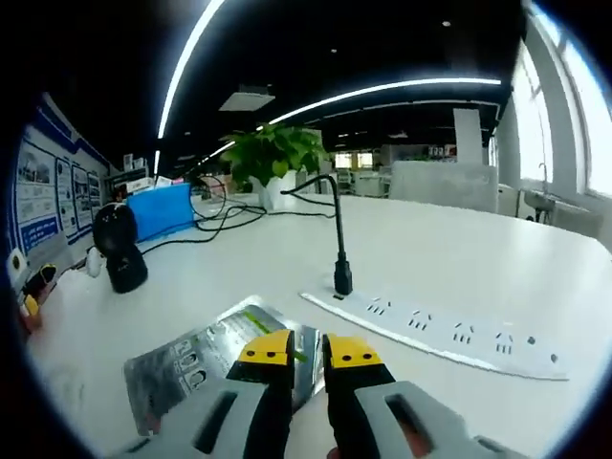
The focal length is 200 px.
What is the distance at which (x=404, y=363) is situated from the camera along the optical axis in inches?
4.37

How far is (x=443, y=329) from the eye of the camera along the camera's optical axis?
0.132 meters

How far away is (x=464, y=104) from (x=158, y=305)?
18.063ft

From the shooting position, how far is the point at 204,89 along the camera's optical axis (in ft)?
8.242

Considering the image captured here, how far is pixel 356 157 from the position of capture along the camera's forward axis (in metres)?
5.004

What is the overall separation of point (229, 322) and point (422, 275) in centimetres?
21.6

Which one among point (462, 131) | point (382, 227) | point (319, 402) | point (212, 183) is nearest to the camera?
point (319, 402)

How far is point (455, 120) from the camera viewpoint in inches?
133.06

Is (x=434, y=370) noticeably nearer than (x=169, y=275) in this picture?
Yes

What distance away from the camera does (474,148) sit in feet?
10.877

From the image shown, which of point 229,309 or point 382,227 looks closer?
point 229,309

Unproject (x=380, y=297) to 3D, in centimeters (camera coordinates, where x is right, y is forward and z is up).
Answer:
(6.2, 19.1, -6.2)

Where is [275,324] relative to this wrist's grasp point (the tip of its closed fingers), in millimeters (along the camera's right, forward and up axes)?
(-48, 34, -21)

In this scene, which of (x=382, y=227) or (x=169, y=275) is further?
(x=382, y=227)

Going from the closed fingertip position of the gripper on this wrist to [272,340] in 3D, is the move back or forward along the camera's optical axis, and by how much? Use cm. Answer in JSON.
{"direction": "back", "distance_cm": 3.8}

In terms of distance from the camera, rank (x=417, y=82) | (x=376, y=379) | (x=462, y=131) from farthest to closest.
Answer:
(x=462, y=131), (x=417, y=82), (x=376, y=379)

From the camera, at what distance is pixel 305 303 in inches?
7.66

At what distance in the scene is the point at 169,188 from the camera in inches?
19.57

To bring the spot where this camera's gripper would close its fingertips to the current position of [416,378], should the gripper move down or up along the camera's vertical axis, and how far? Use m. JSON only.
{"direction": "down", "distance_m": 0.038}

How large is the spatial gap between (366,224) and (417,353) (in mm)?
339

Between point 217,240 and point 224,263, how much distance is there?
0.148m

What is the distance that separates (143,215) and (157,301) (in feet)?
1.422

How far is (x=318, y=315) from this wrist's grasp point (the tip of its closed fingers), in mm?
53

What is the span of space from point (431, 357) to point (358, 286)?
0.116 meters

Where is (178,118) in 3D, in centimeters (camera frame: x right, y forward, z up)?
(-324.5, 327.6, 273.9)

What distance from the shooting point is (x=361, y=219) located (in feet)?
1.573

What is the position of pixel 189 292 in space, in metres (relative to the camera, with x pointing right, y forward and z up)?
(-0.167, 0.219, -0.073)
